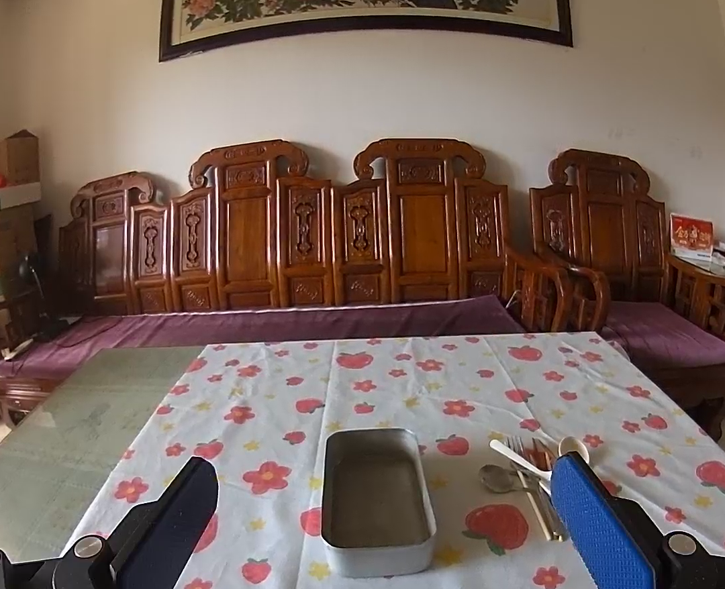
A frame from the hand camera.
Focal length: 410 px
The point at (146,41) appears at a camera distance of 1.5 m.
